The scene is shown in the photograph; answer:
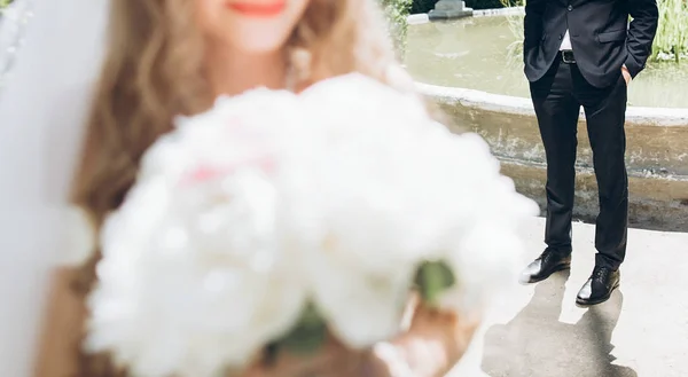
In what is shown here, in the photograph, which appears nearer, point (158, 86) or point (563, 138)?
point (158, 86)

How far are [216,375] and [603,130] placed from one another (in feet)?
7.51

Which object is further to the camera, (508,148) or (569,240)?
(508,148)

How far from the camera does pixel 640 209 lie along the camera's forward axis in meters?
3.73

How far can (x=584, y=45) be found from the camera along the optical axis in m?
2.64

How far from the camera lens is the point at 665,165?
3.67m

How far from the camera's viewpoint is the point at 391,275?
69cm

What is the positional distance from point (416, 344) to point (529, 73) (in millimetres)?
2187

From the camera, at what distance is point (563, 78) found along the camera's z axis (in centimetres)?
275

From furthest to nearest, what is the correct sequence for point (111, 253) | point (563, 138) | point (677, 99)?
point (677, 99), point (563, 138), point (111, 253)

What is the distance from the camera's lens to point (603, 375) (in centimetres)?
255

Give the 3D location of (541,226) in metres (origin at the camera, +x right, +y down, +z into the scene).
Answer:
(0.90, 0.17, 3.49)

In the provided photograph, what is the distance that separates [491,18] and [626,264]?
5.53 m

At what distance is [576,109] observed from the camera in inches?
112

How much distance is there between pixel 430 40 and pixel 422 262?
6.80 metres

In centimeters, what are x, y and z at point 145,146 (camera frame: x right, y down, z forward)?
(-19, -4, 74)

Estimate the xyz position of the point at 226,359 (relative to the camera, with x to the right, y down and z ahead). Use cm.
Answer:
(-11, 15, 69)

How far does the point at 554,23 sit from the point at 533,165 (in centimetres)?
119

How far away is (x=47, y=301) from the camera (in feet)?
2.44

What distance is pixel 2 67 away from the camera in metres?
0.84

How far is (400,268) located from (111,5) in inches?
14.7

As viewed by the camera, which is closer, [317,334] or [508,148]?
[317,334]

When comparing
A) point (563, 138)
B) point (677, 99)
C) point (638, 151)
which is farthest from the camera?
point (677, 99)
